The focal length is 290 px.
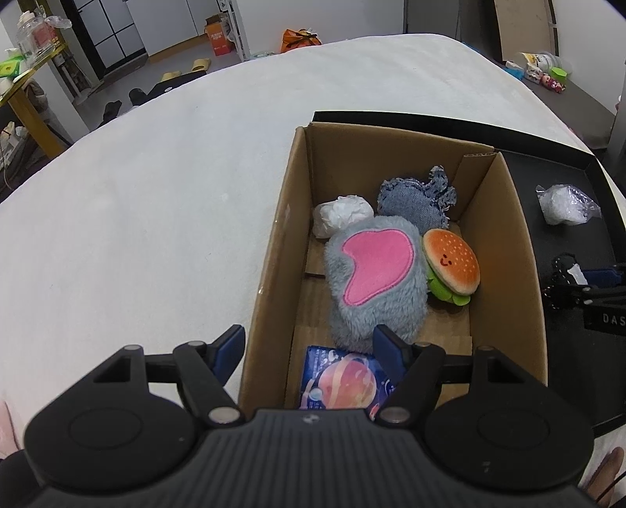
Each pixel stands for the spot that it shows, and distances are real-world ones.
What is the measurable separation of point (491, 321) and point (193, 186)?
33.3 cm

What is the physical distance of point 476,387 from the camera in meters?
0.064

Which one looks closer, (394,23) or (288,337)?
(288,337)

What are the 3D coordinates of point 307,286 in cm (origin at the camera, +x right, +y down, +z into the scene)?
(0.1, 2.1, 22.9)

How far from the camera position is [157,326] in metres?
0.245

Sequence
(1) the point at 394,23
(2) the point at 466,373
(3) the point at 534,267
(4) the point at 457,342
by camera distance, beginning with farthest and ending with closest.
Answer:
1. (1) the point at 394,23
2. (4) the point at 457,342
3. (3) the point at 534,267
4. (2) the point at 466,373

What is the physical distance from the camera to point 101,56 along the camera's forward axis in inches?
71.41

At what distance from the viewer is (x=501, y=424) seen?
0.048 m

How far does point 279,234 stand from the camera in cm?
15.1

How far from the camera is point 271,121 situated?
369mm

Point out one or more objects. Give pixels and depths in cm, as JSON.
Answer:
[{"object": "cardboard box", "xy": [504, 234], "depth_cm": 15.9}, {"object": "grey-and-pink plush", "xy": [375, 273], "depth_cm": 15.6}, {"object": "white cloth-covered table", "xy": [156, 195], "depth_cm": 33.1}, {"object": "burger toy", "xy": [452, 265], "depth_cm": 18.2}, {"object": "white wad", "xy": [340, 213], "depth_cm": 21.1}, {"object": "blue packet", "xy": [344, 379], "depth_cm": 16.9}]

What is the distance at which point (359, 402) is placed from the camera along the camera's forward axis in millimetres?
162

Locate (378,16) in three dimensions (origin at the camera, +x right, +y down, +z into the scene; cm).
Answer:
(38.8, -130.5, 112.1)

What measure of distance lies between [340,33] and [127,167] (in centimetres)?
137.0

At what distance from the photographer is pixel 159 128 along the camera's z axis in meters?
0.416

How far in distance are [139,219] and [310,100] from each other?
0.290m

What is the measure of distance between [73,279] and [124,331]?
13.4 centimetres

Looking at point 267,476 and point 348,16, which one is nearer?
point 267,476
